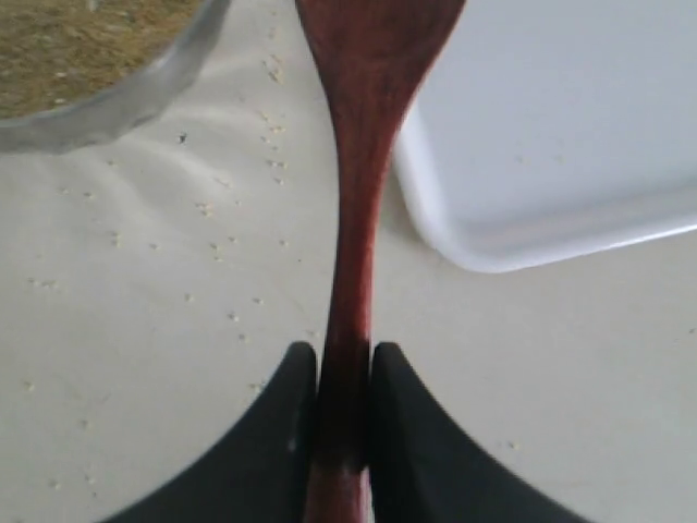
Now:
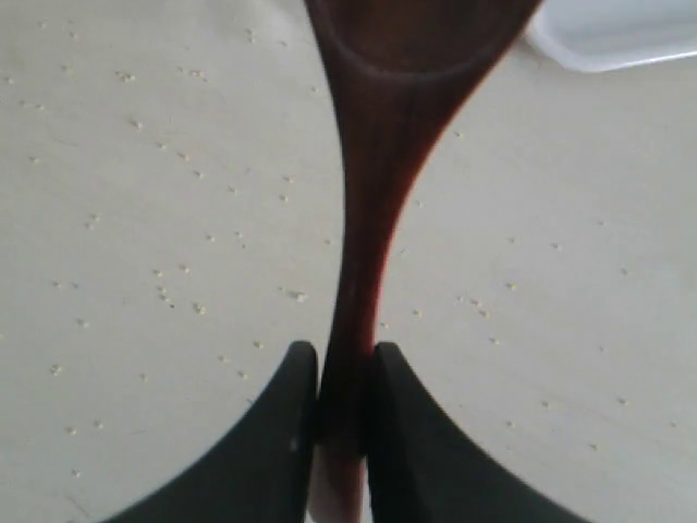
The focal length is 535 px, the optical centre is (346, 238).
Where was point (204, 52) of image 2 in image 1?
[61, 258]
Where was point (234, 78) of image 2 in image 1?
[95, 287]
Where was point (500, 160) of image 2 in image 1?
hidden
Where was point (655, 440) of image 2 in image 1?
out of view
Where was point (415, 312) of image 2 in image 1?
out of view
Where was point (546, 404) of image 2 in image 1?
out of view
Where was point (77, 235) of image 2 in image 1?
out of view
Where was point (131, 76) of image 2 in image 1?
out of view
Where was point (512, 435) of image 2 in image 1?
out of view
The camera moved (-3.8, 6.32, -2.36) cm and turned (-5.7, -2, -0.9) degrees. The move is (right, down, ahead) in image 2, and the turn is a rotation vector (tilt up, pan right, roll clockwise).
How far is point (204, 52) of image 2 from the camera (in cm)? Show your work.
Match in image 1: (61, 258)
Lens distortion: small
Without the rotation = (61, 258) rotated by (5.7, 2, 0.9) degrees = (84, 201)
Shift in y = 201 - 52 = 149 px
Pixels from centre = 201 - 238 = -37 px
Depth = (focal length · move down - pixels from centre · move ahead) / shift = (535 · 6.32 - (-37) · (-2.36)) / 149 = (3381.2 - 87.32) / 149 = 3293.88 / 149 = 22.1 cm
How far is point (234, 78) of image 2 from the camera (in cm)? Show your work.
Match in image 1: (95, 287)
Lens distortion: small
Without the rotation = (95, 287) rotated by (5.7, 2, 0.9) degrees = (118, 230)
Shift in y = 230 - 78 = 152 px
Pixels from centre = 230 - 238 = -8 px
Depth = (focal length · move down - pixels from centre · move ahead) / shift = (535 · 6.32 - (-8) · (-2.36)) / 152 = (3381.2 - 18.88) / 152 = 3362.32 / 152 = 22.1 cm
